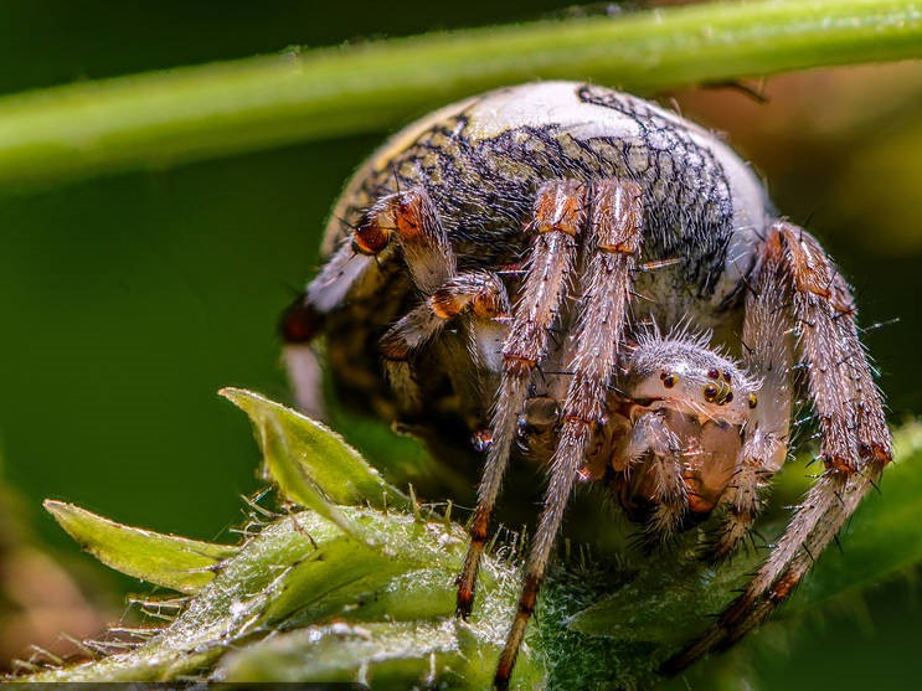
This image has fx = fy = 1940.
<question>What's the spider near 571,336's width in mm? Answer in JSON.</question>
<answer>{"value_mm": 14}</answer>
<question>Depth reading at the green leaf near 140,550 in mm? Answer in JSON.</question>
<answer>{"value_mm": 46}</answer>
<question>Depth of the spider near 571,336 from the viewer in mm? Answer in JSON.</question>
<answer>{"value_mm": 49}</answer>
